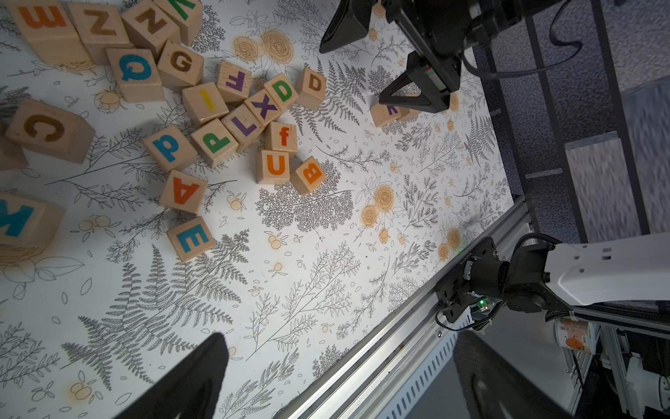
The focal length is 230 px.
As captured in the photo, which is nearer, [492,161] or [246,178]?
[246,178]

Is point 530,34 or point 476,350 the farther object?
point 530,34

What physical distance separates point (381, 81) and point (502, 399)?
0.404 m

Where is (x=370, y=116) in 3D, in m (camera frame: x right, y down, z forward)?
(0.051, -0.135, 0.368)

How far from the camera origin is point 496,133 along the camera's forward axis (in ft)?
2.037

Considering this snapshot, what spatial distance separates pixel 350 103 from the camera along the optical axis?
1.145ft

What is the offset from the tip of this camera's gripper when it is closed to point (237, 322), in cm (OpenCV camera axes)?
(-10.5, 6.1, 15.1)

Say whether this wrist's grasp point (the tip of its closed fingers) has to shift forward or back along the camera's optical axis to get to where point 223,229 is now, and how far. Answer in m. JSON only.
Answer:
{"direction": "forward", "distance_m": 0.151}

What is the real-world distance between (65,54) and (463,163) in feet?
1.850

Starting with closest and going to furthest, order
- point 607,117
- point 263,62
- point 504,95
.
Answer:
point 263,62
point 607,117
point 504,95

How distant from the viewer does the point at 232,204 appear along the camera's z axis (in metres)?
0.253

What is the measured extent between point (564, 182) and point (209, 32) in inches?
28.99

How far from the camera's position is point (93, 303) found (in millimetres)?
193

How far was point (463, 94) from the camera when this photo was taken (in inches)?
20.20

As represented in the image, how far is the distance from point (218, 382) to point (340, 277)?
221 millimetres

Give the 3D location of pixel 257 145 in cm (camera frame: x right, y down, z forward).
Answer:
(-9.3, -6.9, 27.2)

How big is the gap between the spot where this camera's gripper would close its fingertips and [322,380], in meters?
0.247

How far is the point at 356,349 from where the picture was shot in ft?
1.057

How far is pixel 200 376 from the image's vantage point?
84mm

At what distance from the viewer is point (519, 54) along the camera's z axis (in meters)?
0.531

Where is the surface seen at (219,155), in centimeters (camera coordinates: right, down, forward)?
(-11.2, -4.7, 22.3)

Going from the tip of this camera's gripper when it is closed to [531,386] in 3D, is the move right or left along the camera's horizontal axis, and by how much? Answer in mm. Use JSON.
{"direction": "right", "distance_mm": 51}

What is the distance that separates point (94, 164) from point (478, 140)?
62.7 cm

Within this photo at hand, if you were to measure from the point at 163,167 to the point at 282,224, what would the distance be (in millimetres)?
126

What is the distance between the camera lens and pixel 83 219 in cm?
19.3

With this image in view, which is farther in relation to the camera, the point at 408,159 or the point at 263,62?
the point at 408,159

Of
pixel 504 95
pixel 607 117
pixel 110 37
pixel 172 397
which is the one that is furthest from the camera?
pixel 504 95
